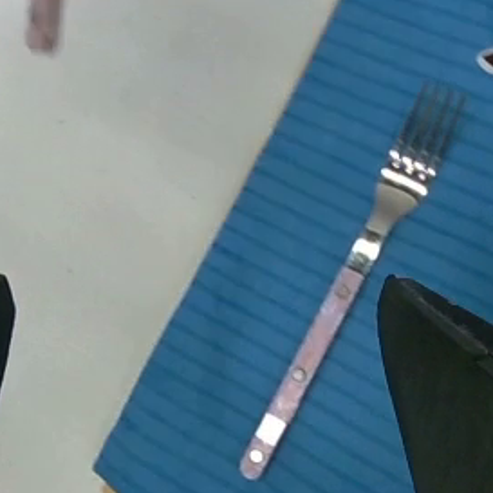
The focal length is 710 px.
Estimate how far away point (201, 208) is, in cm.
39.4
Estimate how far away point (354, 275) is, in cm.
35.1
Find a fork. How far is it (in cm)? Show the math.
Location: (416, 158)
Edge pixels: (263, 473), (448, 90)
Span in pixels = sqrt((448 - 263)^2 + (473 - 90)^2) = 425 px
Actual span: about 21.2 cm
Distance from the camera = focal length * actual span / span in pixels = 710 * 21.2 / 425 = 35.4 cm
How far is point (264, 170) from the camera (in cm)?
37.8
